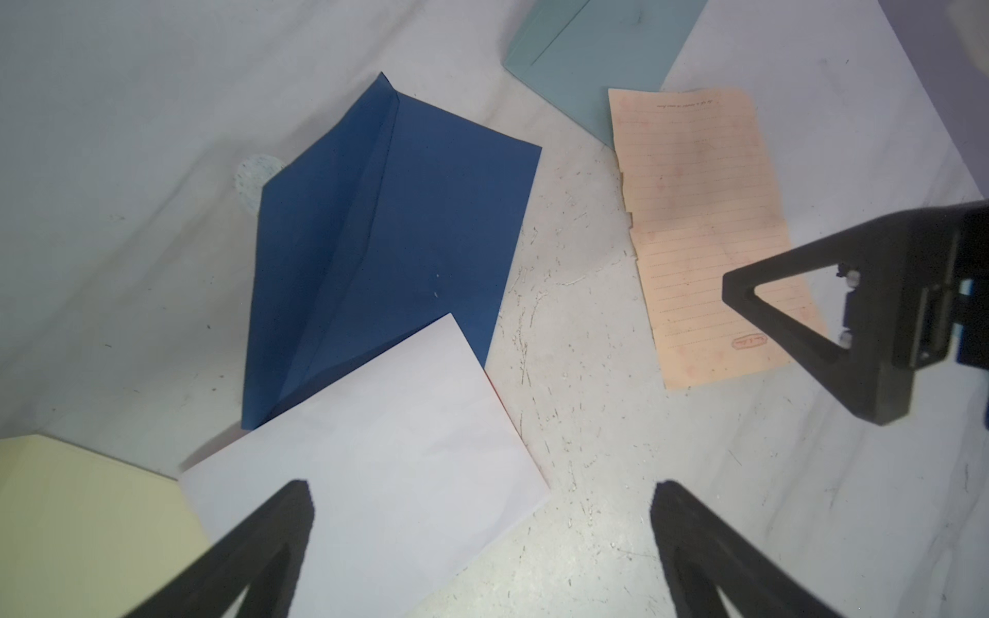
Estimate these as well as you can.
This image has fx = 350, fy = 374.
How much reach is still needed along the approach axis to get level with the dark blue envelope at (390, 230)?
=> Ignoring sideways offset, the dark blue envelope at (390, 230) is ahead of the fingertips along the gripper's pointing direction by 16.0 cm.
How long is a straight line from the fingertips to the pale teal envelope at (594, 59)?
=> From the fingertips, the distance to the pale teal envelope at (594, 59) comes to 30.6 cm.
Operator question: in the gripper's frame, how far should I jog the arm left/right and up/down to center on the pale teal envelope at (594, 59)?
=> The sideways and vertical offset from the gripper's axis to the pale teal envelope at (594, 59) is 8.6 cm right and 12.6 cm up.
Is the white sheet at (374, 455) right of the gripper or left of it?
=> The lateral correction needed for the white sheet at (374, 455) is to the left.
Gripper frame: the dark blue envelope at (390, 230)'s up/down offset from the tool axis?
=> In the wrist camera image, the vertical offset of the dark blue envelope at (390, 230) from the gripper's pointing line is 2.6 cm up.
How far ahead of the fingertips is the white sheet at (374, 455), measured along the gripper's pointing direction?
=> For the fingertips to be even with the white sheet at (374, 455), the arm must advance 8.4 cm.
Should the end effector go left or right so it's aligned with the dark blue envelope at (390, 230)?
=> To line up with the dark blue envelope at (390, 230), the gripper must shift left.
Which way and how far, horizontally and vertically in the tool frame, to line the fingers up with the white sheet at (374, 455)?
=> Aligning the claw with the white sheet at (374, 455) in the tool frame takes 6.6 cm left and 7.9 cm down.
